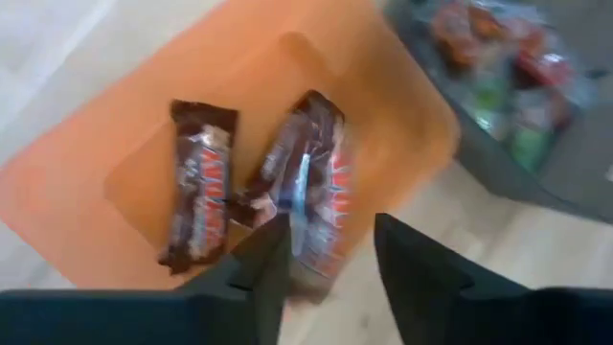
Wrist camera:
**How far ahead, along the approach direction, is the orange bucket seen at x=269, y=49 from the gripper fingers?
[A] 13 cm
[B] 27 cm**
A

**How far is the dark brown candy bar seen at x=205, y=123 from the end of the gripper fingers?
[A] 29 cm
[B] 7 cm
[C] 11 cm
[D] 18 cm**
C

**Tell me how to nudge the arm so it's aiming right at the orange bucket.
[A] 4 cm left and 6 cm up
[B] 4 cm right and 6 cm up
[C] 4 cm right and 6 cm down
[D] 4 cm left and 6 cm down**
A

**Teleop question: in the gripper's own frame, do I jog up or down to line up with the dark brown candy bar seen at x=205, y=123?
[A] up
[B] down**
A

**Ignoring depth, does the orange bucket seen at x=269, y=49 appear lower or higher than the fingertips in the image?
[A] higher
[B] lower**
A

